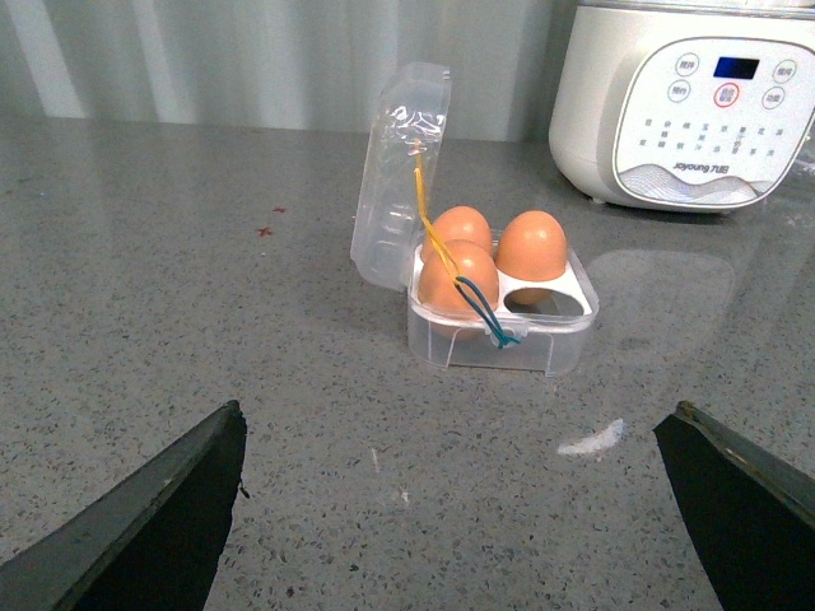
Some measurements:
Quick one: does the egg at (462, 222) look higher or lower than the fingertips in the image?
higher
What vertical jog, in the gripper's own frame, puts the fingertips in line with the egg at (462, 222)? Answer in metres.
0.031 metres down
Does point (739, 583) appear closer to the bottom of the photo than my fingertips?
yes
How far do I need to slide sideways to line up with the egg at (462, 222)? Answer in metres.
0.024 metres to the right
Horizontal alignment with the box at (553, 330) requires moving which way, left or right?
right
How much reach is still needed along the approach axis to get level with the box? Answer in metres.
0.136 metres
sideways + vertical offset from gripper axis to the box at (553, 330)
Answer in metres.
0.064 metres to the right, 0.064 metres down
